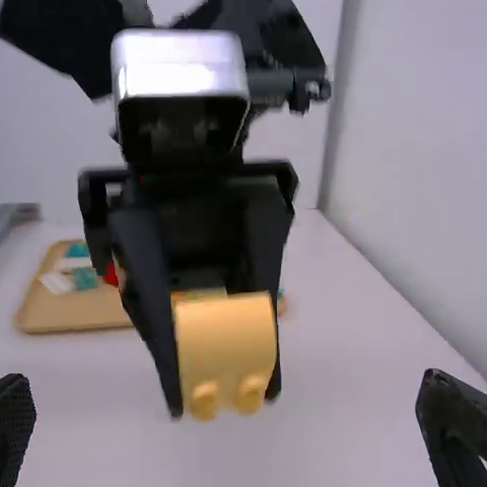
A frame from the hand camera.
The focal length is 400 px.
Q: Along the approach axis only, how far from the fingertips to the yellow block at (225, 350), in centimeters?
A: about 2.8 cm
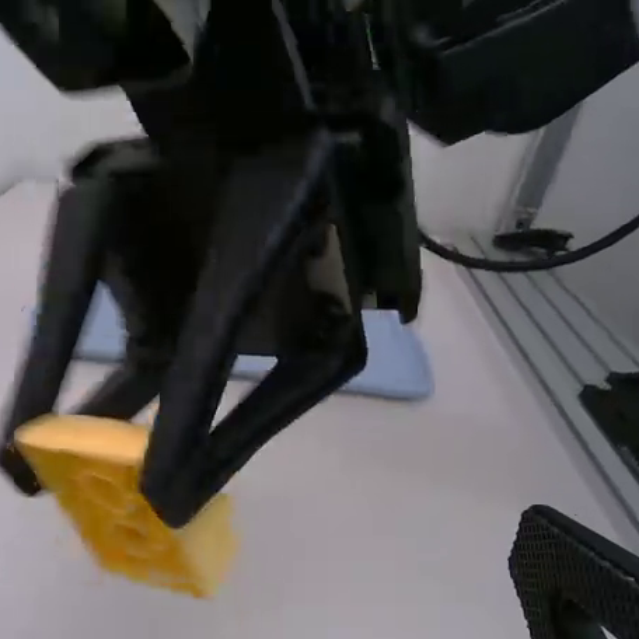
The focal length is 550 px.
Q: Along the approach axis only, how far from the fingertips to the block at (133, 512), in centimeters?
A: about 1.1 cm
